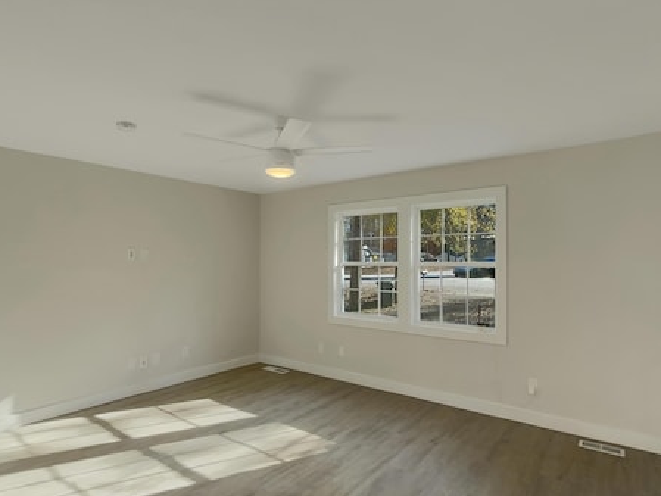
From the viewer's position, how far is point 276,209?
583cm

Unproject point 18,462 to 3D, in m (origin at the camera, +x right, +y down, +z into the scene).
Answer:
(-2.37, 1.65, 2.91)

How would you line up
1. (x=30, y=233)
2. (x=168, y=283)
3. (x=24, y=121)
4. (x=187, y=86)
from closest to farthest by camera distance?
(x=187, y=86) < (x=24, y=121) < (x=30, y=233) < (x=168, y=283)

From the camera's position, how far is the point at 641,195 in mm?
3198

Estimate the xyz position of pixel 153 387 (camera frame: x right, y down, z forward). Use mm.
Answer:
(-2115, 1692, 4627)

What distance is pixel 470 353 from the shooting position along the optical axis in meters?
3.97

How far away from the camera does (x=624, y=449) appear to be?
304cm

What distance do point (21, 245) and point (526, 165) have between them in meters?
4.80

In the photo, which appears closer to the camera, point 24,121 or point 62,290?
point 24,121

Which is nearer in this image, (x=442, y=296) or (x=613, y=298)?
(x=613, y=298)

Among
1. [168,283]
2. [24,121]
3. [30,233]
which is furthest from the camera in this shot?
[168,283]

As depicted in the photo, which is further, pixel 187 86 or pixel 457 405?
pixel 457 405

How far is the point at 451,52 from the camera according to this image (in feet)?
6.67

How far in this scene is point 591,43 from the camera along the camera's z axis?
1.94 metres

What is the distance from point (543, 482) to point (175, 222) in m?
4.56

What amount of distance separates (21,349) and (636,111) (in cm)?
544

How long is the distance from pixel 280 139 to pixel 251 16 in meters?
1.03

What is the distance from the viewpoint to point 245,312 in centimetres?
574

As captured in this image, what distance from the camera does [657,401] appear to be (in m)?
3.01

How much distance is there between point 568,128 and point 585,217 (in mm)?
825

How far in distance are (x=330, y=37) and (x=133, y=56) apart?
1026 millimetres

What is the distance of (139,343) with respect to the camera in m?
4.53

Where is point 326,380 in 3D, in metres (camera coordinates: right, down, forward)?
(-0.05, 1.73, 4.97)
